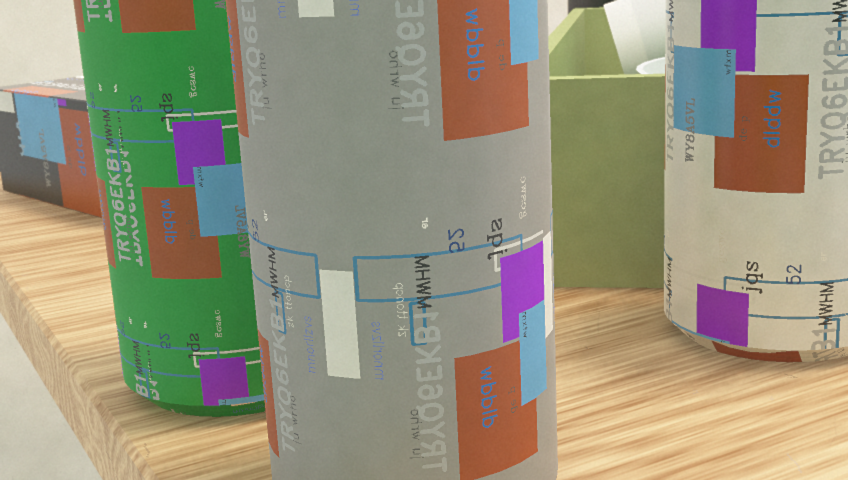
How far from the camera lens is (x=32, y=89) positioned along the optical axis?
0.583 meters

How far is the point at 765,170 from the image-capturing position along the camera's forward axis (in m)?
0.300

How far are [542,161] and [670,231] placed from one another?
12.3cm

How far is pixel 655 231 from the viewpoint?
15.09 inches

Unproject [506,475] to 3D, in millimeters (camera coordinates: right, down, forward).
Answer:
(17, 49, 226)

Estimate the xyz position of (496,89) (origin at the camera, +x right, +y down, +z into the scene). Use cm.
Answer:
(1.4, -2.8, 20.6)

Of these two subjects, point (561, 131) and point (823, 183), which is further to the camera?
point (561, 131)

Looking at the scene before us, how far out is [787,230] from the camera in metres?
0.302

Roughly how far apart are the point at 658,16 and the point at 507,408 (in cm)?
43.8

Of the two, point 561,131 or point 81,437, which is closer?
point 81,437

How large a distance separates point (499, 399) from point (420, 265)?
34 millimetres

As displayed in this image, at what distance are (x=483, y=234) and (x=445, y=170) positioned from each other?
1.5 centimetres

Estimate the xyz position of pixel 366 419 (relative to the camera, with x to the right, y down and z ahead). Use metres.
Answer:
(-0.011, 0.036, 0.217)

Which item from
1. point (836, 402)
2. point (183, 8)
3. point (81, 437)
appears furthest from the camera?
point (81, 437)

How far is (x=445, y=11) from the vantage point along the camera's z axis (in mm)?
197

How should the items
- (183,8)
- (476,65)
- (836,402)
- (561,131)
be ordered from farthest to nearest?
(561,131) → (836,402) → (183,8) → (476,65)

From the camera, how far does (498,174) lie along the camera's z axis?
0.689ft

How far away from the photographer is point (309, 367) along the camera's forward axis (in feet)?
0.720

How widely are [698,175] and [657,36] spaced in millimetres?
319

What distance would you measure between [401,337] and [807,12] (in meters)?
0.151

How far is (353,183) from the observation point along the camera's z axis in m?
0.204

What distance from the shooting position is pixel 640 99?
37.2 cm

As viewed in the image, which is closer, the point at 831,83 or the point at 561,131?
the point at 831,83
